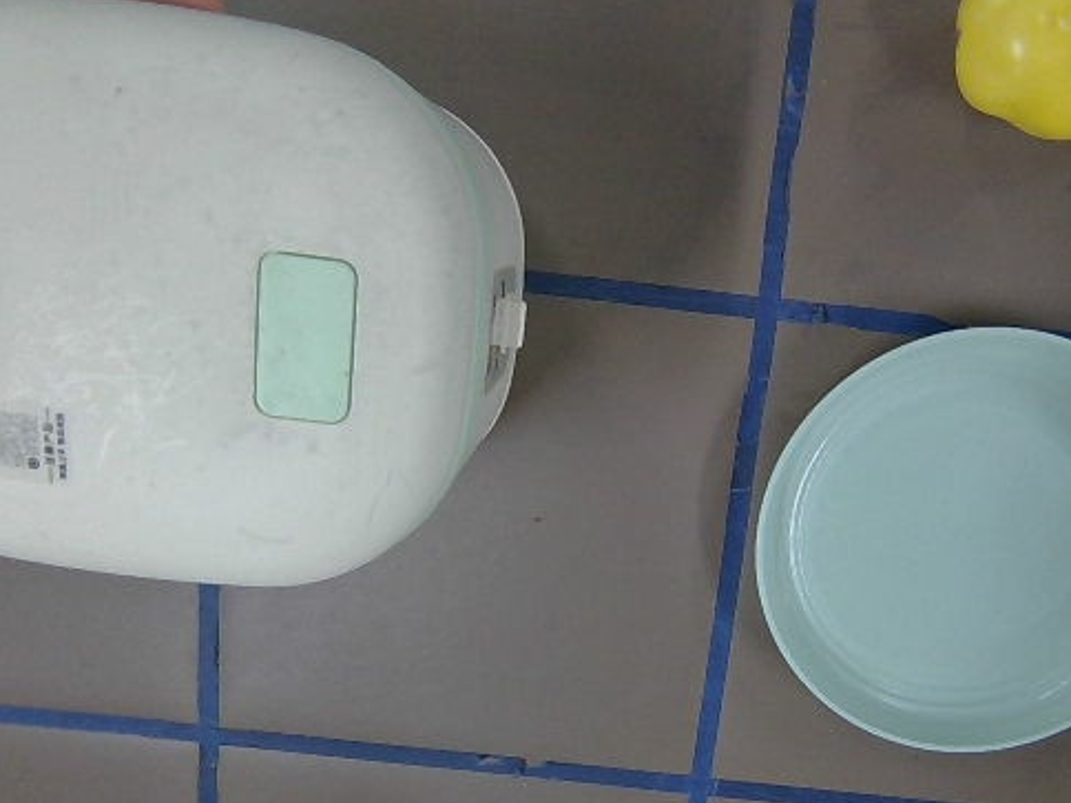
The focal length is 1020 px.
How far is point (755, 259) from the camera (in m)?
0.450
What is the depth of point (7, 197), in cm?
26.4
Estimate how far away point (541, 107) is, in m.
0.434
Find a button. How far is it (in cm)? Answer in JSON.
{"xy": [304, 293], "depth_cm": 27.1}
